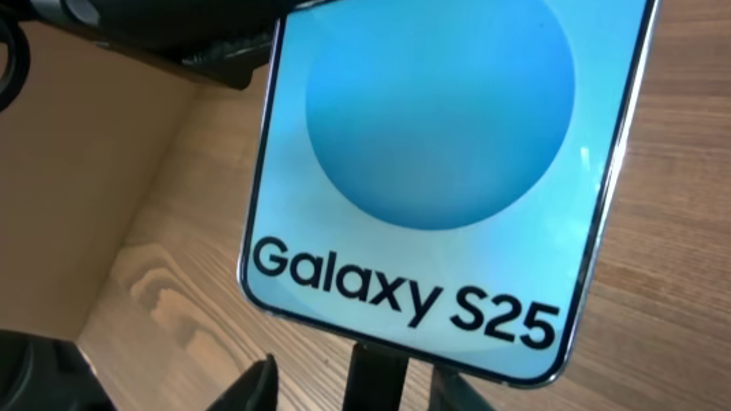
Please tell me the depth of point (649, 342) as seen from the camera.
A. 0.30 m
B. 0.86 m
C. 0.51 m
A.

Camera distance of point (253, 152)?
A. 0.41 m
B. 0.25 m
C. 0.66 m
C.

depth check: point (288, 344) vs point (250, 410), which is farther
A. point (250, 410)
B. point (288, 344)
B.

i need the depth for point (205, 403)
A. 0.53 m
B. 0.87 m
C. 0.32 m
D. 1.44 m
A.

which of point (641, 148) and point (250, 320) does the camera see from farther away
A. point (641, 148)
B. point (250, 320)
B.

